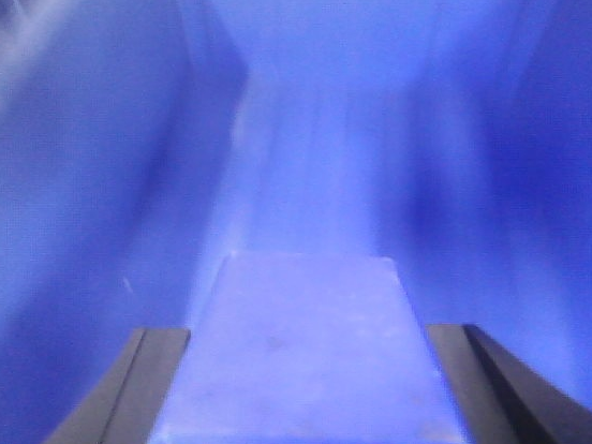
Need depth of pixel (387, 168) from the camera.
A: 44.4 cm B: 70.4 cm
A
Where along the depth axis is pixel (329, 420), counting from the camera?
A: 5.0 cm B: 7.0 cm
B
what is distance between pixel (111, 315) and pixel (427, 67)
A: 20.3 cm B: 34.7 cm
B
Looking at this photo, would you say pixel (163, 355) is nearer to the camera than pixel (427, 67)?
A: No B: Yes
B
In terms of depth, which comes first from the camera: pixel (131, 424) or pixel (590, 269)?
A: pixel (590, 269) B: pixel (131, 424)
B
